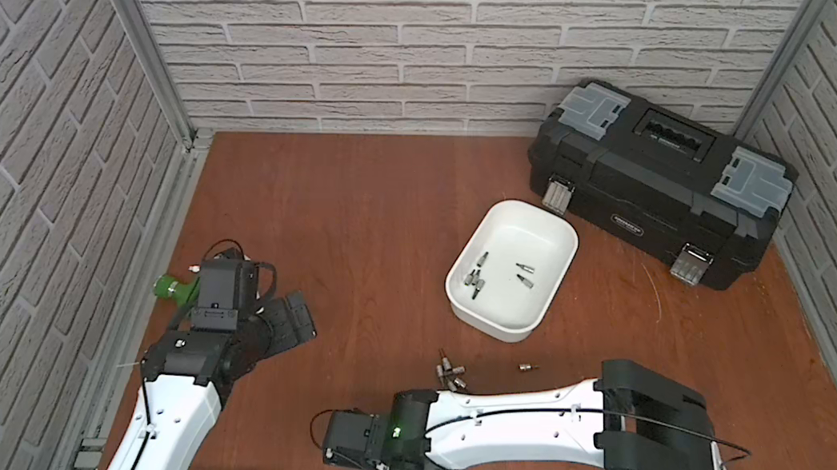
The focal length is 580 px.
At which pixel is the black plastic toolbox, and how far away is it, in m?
(607, 156), 0.961 m
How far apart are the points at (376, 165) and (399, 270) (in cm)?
25.5
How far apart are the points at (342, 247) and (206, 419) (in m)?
0.533
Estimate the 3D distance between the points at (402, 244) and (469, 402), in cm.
52.1
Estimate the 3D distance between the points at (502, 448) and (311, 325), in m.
0.324
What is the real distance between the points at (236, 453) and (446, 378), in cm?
32.1
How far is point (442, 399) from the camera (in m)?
0.576
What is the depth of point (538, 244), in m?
1.047
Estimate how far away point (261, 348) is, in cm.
68.2
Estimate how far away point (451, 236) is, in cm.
107.1
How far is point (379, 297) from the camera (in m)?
0.984
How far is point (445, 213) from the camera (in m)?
1.097
